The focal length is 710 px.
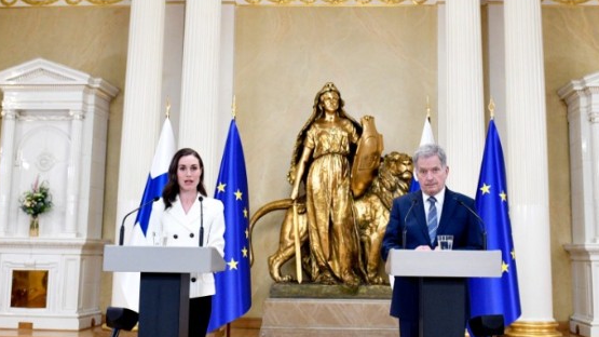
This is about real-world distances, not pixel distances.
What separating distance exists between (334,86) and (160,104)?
2277 mm

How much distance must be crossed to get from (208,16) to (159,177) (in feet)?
11.5

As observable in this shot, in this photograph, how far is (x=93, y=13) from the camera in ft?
34.7

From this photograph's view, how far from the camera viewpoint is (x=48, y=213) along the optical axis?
955 centimetres

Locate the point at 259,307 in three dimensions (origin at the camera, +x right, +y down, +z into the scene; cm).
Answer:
(-54, 187, 977)

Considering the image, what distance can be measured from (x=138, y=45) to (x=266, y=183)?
2.53 meters

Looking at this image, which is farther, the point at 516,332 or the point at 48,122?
the point at 48,122

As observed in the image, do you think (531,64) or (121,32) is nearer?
(531,64)

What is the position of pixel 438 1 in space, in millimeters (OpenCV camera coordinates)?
(2004, -2401, 10126)

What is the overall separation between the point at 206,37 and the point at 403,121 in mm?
2958

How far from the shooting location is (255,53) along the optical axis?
10.2m

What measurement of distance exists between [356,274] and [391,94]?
2.78 m

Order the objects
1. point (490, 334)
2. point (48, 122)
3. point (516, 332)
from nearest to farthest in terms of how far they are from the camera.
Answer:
point (490, 334)
point (516, 332)
point (48, 122)

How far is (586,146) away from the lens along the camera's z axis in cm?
917

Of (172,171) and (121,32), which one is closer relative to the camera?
(172,171)

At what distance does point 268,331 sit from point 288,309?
33cm

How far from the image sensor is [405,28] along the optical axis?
33.3ft

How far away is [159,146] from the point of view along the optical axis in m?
6.51

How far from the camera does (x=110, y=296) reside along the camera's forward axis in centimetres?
985

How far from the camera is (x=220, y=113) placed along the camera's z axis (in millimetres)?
10062

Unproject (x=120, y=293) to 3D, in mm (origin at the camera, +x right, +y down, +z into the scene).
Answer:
(-2047, 1423, 8328)

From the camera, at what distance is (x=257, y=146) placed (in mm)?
10035

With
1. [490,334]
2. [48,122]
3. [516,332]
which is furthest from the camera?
[48,122]
